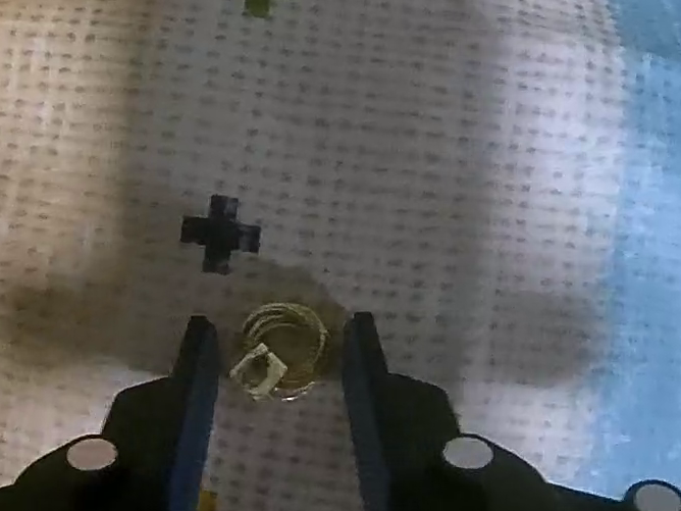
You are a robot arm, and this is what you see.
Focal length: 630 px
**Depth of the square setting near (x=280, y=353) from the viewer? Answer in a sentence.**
From where the picture was taken, the square setting near (x=280, y=353) is about 120 millimetres away.

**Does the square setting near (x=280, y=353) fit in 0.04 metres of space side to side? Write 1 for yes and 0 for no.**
1

